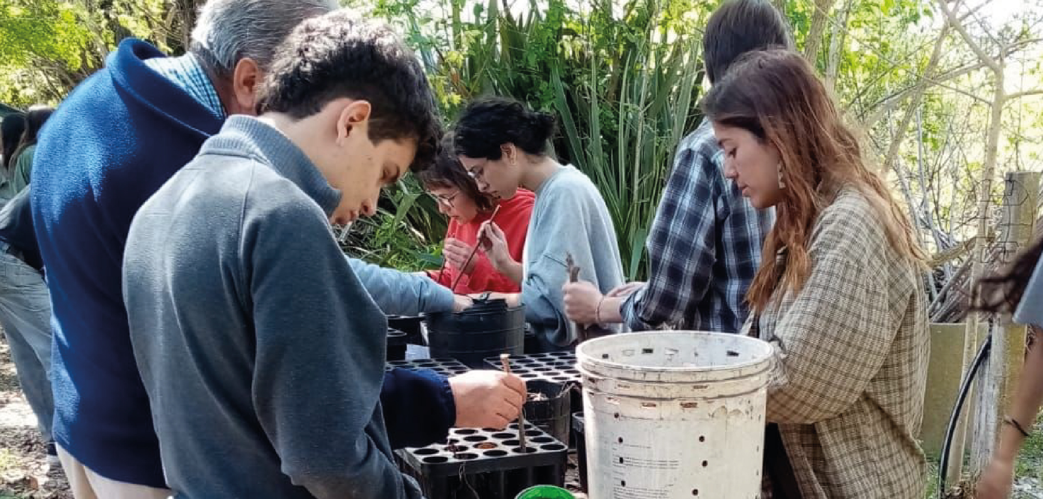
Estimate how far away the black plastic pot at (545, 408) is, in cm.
237.7
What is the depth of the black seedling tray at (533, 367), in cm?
260.0
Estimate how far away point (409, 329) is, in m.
3.266
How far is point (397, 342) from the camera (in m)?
2.955
